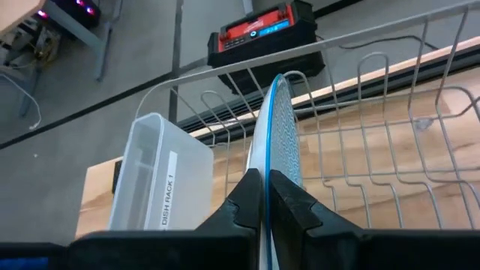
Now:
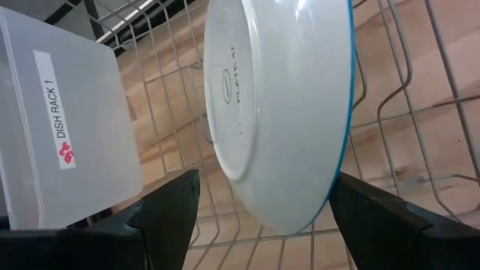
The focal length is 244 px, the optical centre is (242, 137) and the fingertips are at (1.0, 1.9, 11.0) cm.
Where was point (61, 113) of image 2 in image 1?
[169, 203]
